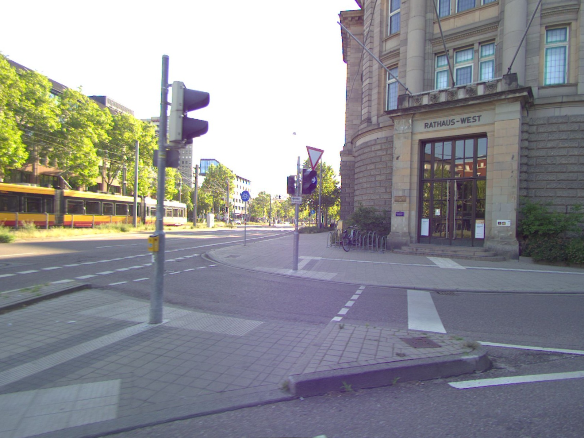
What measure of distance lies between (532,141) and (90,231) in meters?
23.7

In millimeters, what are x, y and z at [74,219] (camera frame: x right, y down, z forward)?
(-19520, 42, 32290)

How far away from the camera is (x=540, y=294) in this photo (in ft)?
26.3

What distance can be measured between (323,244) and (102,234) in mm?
13189

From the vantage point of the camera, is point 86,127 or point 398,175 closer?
point 398,175

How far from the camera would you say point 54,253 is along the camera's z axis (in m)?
11.8

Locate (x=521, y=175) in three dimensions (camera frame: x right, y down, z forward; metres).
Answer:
(10.23, -1.87, 15.99)

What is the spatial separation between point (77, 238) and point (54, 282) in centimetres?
1261

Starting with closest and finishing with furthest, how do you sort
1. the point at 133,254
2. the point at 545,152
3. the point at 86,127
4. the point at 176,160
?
the point at 176,160, the point at 133,254, the point at 545,152, the point at 86,127

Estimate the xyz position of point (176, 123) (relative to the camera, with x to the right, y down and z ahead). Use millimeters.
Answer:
(-1477, -1179, 4616)

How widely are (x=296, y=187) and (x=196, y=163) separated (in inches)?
1353

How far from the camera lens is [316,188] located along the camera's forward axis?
210 feet

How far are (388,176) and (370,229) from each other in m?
3.12

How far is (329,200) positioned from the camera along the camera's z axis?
6449 centimetres

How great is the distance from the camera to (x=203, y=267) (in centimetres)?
1052

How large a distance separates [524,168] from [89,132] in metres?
47.2

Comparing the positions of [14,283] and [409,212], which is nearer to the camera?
[14,283]

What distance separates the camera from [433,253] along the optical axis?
1618 centimetres

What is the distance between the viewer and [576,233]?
14.6 meters

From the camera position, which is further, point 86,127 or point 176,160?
point 86,127

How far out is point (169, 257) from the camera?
12320 millimetres

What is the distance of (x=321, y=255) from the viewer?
47.3 ft

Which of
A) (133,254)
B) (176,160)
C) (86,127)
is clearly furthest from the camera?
(86,127)
